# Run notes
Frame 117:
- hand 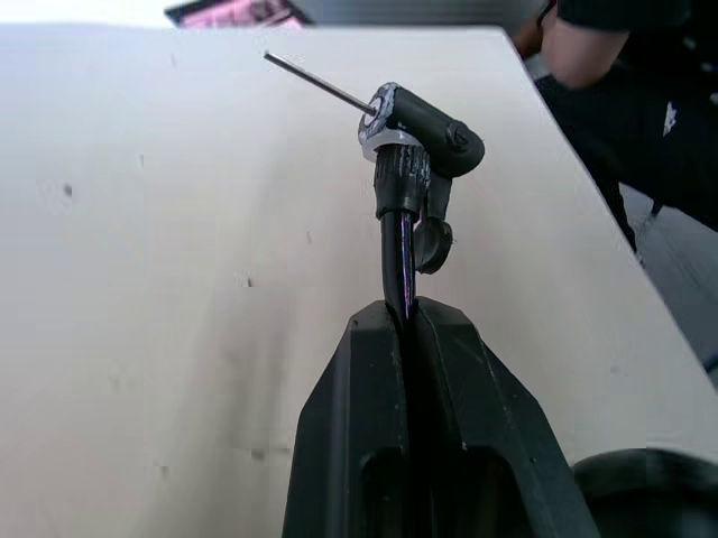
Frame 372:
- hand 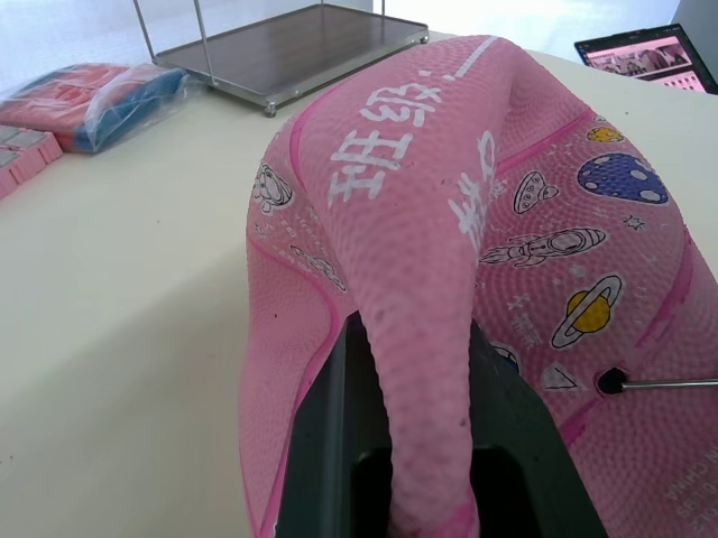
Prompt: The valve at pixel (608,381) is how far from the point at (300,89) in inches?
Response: 15.9

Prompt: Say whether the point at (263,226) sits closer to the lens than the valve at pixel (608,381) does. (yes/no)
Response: no

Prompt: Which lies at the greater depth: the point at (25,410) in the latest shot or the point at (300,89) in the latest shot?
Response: point at (300,89) in the latest shot

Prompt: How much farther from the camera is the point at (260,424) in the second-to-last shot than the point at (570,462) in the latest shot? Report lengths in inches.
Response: 3.2

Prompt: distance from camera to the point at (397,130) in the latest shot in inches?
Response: 2.8

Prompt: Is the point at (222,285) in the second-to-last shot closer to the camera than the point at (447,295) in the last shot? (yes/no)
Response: no

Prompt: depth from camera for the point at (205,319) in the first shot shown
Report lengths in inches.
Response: 6.6

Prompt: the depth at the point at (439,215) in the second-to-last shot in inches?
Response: 4.4

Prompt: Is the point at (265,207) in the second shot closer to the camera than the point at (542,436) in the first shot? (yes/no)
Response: no

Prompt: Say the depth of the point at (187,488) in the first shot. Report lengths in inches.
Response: 4.9

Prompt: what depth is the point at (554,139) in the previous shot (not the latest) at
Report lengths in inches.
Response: 10.8

